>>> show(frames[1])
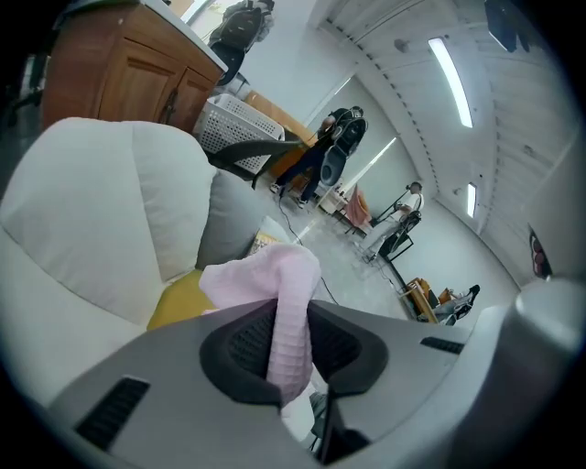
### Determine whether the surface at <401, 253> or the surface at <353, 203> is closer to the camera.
the surface at <353, 203>

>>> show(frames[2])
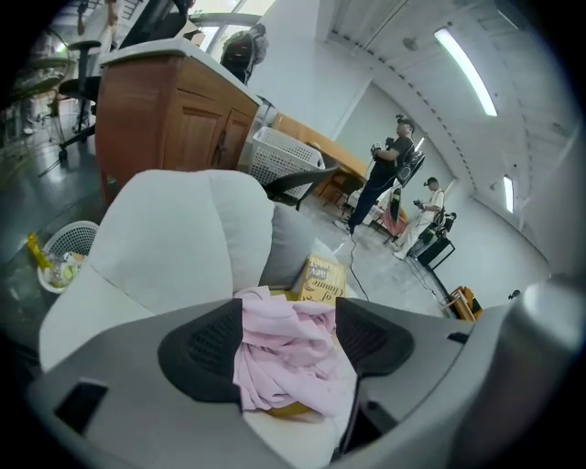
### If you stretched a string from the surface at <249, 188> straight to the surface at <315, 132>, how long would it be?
2.57 meters

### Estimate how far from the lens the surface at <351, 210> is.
2.91 meters

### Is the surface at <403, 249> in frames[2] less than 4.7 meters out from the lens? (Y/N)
Y

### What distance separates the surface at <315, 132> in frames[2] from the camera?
2.20 meters

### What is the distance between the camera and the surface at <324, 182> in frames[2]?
2.53 meters

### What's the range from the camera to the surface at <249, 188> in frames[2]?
0.35 meters

